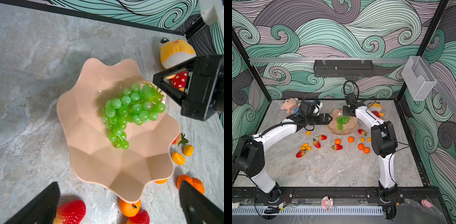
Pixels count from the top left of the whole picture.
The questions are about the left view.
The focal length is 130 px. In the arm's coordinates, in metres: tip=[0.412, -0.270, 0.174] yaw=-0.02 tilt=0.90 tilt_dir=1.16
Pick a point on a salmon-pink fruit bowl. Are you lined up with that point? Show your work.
Salmon-pink fruit bowl: at (94, 155)
Going straight down, the gripper lands at: (87, 176)
Gap right in the image: about 0.019 m
Gap up in the image: about 0.030 m
Image right, in the arm's axes = (cos(yaw), sin(yaw)) = (cos(-0.02), sin(-0.02)) = (1.000, -0.020)
Image up, in the arm's axes = (-sin(yaw), cos(yaw)) = (0.020, 1.000)
Move = gap right * image right + gap up * image up = 0.019 * (1.000, -0.020) + 0.030 * (0.020, 1.000) = (0.020, 0.030) m
Target = tip + move = (0.412, -0.270) + (0.020, 0.030) = (0.432, -0.240) m
Distance to move = sqrt(0.020^2 + 0.030^2) = 0.036 m
Lined up (within 0.02 m)? 0.036 >= 0.02, so no
